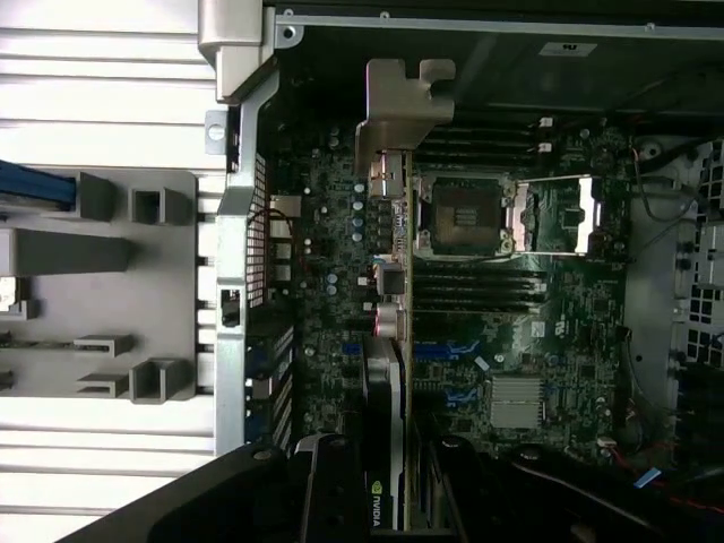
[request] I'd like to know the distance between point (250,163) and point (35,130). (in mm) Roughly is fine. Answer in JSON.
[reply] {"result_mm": 288}
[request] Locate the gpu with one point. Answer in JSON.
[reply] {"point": [385, 396]}
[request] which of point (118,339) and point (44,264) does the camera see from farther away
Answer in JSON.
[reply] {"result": "point (118,339)"}
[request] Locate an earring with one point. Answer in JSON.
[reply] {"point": null}
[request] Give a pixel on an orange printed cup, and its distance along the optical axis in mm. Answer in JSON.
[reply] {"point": null, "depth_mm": null}
